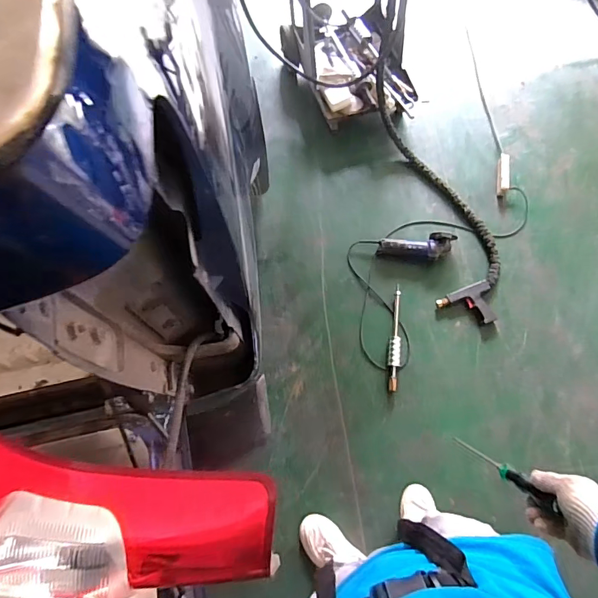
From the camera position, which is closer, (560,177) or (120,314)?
(120,314)

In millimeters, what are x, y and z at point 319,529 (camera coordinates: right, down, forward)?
(67, 658, 1245)

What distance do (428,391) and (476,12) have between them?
2.001m

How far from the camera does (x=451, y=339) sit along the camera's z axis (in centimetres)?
145.0

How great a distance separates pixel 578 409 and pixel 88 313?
150.9cm

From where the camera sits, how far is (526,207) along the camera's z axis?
162.6 centimetres

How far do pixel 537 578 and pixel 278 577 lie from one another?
95.2 centimetres

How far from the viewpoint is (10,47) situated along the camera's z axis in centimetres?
24.5

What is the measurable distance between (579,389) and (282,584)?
3.667 ft

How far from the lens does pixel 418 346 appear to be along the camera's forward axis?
1449mm

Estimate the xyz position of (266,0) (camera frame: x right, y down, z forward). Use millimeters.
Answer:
(-134, -1316, 1796)

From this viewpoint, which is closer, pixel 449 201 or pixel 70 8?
pixel 70 8

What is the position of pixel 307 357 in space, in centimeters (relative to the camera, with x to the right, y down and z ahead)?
(3.8, 19.9, 147.6)

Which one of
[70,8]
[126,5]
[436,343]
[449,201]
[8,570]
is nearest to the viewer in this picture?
[70,8]

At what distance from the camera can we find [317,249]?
163.3 centimetres

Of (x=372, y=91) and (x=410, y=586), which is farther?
(x=372, y=91)

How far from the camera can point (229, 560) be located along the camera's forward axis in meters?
0.463

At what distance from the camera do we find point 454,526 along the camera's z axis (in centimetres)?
67.8

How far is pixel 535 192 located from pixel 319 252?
975mm

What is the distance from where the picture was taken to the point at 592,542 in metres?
0.498

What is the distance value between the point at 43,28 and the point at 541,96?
2.147m

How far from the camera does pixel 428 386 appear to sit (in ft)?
4.583

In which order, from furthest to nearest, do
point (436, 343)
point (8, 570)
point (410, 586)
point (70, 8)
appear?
point (436, 343) > point (8, 570) > point (410, 586) > point (70, 8)
